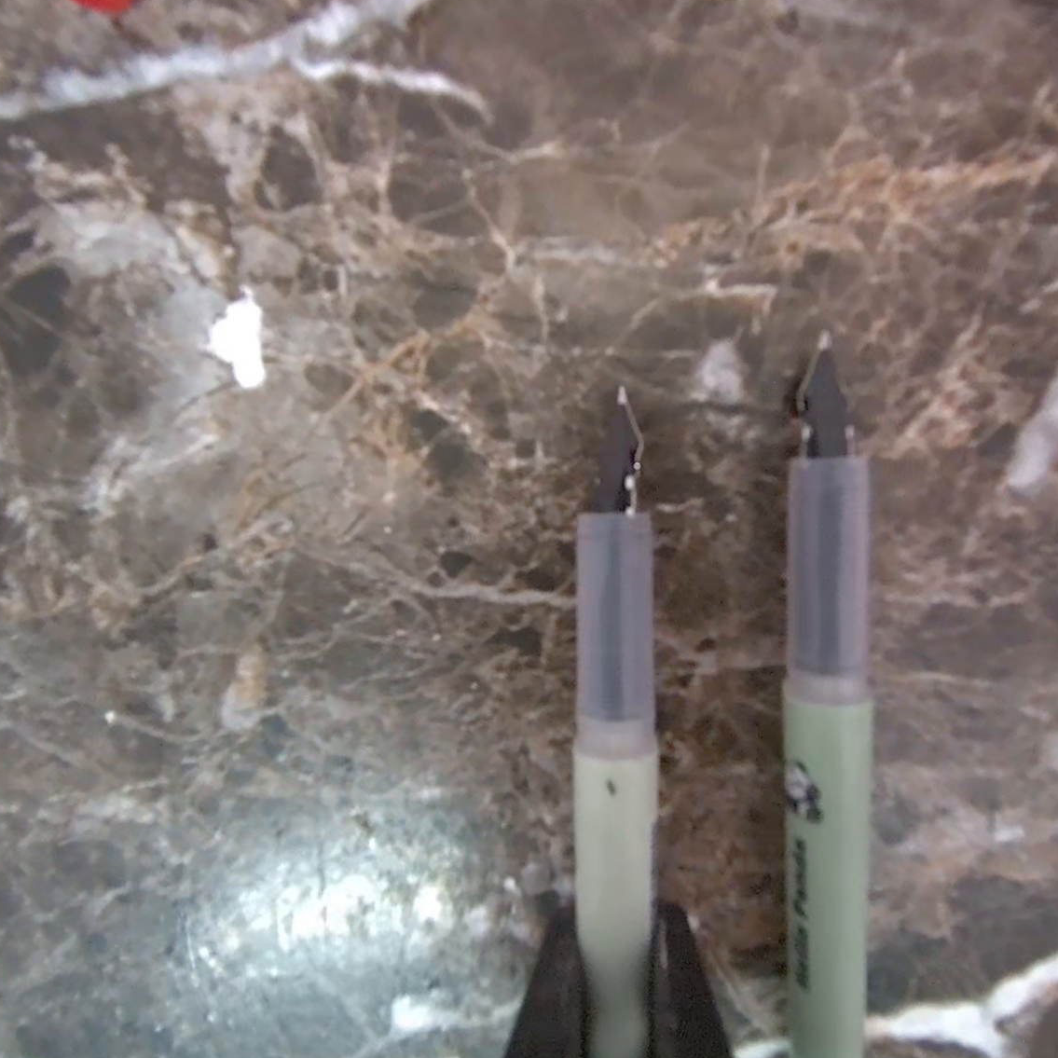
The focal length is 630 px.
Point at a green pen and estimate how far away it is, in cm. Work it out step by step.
Position in the image: (829, 703)
Opposite edges: (784, 717), (872, 717)
Size in the image = 872 − 784 = 88 px
True size ≈ 1.2 cm
Distance = focal length × true size / size in the image = 630 × 1.2 / 88 = 8.6 cm
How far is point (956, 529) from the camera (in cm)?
9.0
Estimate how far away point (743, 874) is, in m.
0.097
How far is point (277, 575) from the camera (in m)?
0.093
